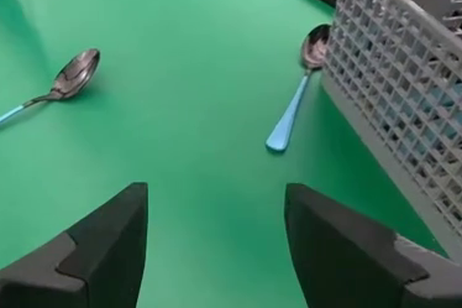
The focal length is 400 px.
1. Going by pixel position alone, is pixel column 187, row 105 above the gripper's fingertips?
Yes.
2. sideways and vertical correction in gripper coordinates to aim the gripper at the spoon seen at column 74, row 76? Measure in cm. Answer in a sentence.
Move 11.5 centimetres to the left and 3.5 centimetres down.
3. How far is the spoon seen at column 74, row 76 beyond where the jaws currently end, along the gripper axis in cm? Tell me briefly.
Roughly 29.0 centimetres ahead of the tips.
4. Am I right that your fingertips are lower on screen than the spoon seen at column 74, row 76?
Yes.
